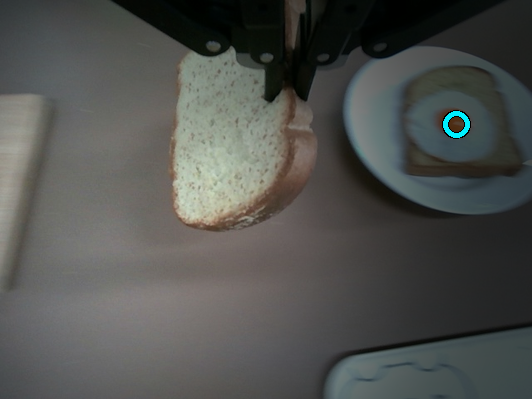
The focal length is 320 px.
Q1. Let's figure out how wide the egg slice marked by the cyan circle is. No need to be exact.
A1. roughly 95 mm

